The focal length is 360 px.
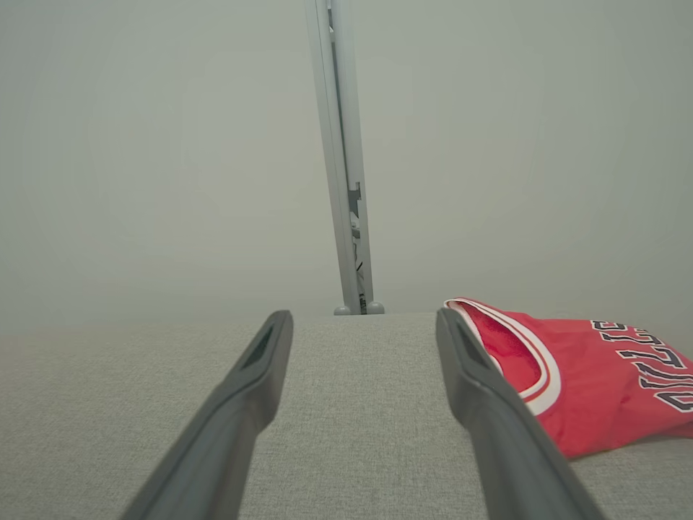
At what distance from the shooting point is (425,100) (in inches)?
25.10

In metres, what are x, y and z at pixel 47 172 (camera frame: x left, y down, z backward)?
(0.611, -0.177, -0.747)

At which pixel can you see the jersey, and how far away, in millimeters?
(605, 380), 254 millimeters

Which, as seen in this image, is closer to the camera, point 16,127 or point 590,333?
point 590,333

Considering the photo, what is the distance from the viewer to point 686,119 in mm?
582

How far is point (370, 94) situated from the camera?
25.50 inches

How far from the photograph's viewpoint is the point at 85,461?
25.9cm

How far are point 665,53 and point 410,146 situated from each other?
43.1 cm

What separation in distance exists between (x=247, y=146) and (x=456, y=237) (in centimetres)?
43.7

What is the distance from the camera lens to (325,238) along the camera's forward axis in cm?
73.4

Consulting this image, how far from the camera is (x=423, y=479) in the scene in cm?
21.8

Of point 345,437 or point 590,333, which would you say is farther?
point 590,333

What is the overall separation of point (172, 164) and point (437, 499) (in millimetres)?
725

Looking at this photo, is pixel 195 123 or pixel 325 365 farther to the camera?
pixel 195 123

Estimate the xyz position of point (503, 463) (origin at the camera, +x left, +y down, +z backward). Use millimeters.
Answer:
(-29, 37, -61)

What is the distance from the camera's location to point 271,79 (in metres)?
0.652

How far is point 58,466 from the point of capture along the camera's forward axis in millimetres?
257

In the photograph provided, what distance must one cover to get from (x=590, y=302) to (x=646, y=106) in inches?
14.44
